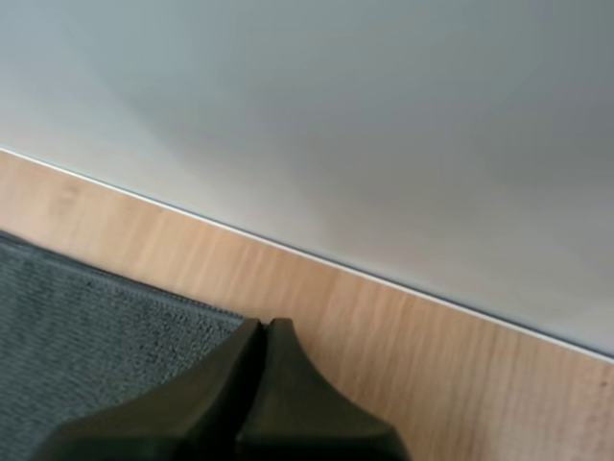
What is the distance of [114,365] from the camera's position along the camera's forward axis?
0.135m

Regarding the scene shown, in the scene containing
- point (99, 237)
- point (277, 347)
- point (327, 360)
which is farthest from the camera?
point (99, 237)

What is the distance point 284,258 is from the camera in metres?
0.139

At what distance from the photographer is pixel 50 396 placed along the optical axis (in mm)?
134

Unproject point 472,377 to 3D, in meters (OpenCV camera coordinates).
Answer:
(0.052, 0.046, 0.118)

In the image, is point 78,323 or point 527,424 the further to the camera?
point 78,323

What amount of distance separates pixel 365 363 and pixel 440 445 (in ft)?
0.106

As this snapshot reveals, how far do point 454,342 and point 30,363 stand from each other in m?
0.155

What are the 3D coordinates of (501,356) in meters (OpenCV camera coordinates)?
(0.062, 0.039, 0.118)

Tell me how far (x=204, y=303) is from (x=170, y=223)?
37 mm

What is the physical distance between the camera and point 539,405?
0.369 feet

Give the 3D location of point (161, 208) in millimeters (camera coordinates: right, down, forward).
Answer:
(-61, -10, 153)

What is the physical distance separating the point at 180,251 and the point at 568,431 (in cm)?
14.3

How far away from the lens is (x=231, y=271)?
0.461ft

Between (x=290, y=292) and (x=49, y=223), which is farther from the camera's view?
(x=49, y=223)

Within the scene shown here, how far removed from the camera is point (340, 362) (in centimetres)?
12.4

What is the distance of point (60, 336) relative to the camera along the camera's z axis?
14.1 cm

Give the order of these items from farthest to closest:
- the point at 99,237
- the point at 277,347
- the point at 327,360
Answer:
the point at 99,237 → the point at 327,360 → the point at 277,347

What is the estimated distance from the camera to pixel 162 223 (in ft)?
0.496

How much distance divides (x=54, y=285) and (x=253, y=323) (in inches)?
3.74

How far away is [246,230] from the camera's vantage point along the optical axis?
146mm

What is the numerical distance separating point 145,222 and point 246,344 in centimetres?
8.4

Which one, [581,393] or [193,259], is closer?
[581,393]
